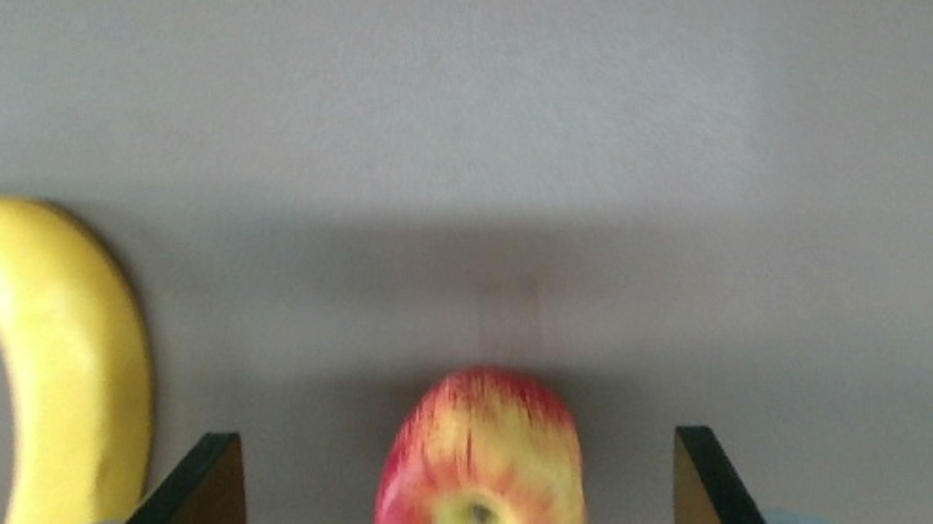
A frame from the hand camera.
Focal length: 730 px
If you subtract the horizontal image position of the apple @ x=479, y=509 from that of the banana @ x=61, y=370, measured from the left edge, is the result positive?
A: yes
B: no
Answer: B: no
To move the apple @ x=479, y=509 onto the spot of the banana @ x=61, y=370 by the shortest path, which way does it go in the image, right or left?
A: right
B: left
Answer: B: left
If the photo were a map with north at the top, would the apple @ x=479, y=509 be north of the banana @ x=61, y=370?
A: yes
B: no
Answer: B: no
